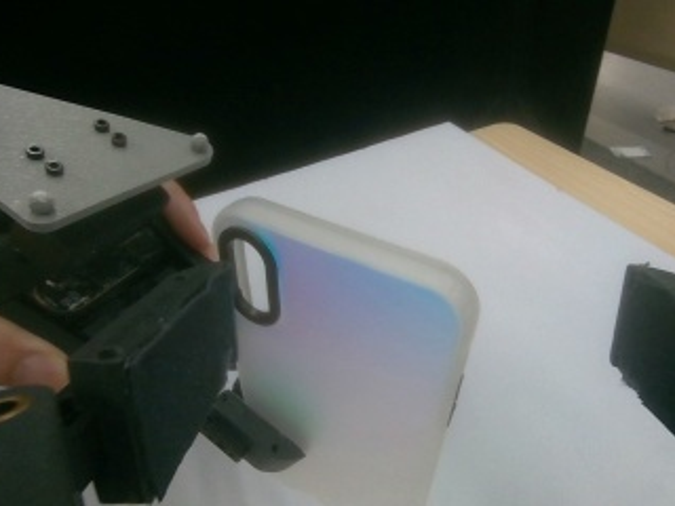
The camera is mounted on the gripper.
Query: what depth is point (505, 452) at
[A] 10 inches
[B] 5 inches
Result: [A]
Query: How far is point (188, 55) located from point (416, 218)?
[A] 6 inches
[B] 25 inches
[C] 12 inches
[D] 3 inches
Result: [B]
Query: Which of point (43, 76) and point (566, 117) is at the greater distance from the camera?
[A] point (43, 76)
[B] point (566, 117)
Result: [B]
